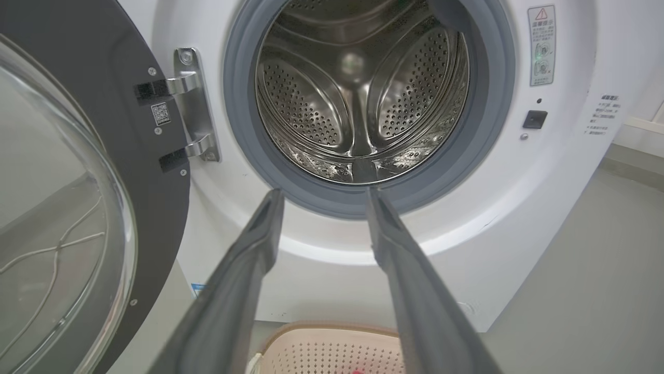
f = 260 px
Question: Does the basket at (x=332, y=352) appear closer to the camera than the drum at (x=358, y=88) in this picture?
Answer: Yep.

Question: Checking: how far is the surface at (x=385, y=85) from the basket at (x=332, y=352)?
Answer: 613 millimetres.

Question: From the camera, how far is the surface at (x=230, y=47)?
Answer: 286 millimetres.

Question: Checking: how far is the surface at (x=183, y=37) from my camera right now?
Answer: 283 millimetres.

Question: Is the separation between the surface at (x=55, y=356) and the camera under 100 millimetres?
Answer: Nope.

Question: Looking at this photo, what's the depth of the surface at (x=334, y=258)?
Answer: 436 millimetres.

